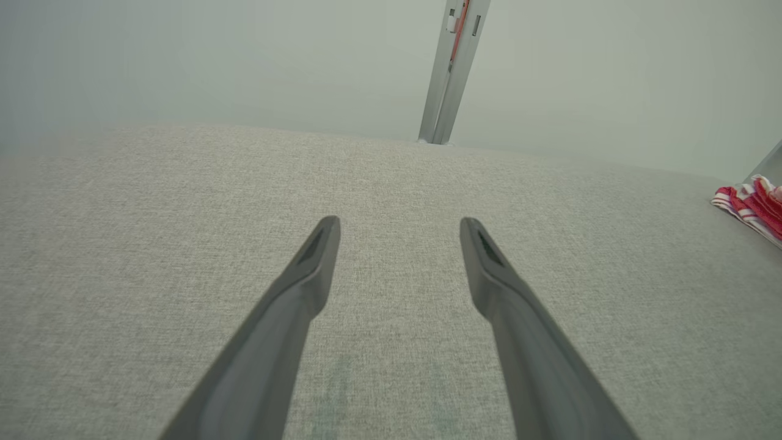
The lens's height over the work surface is 15.7 cm.
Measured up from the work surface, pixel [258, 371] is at 9.3 cm.
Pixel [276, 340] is 9.2 cm above the work surface.
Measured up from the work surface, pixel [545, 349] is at 10.0 cm.
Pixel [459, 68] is 2.0 cm above the work surface.
